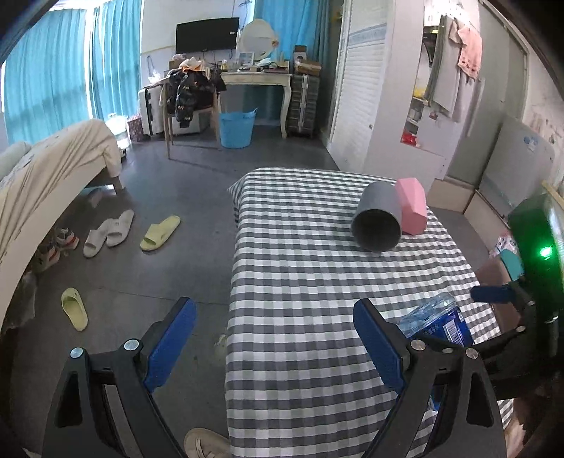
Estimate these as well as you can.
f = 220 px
Operator: Any idea how far the spot at <411, 232> is from the spot at <380, 249>? I need it in mm. No need to be exact.
Robot: Approx. 95mm.
Operator: Any idea how far the spot at <239, 126> is from the spot at <337, 214>? I need it in mm. No need to be exact.
Robot: Approx. 1652mm.
Operator: Any idea how far the spot at <244, 75> is from the spot at <390, 329>? I need it in mm. No need to be exact.
Robot: Approx. 2253mm.
Operator: Estimate the distance from the camera to the spot at <239, 126>. I need it in mm. No need to be exact.
Robot: Approx. 1646mm.
Operator: The spot at <244, 75>: how much farther than the spot at <380, 249>? I need it in mm. No need to be exact.
Robot: Approx. 1343mm.
Operator: distance camera the spot at <411, 232>
I need it in mm. No need to be exact.
Robot: Approx. 311mm.
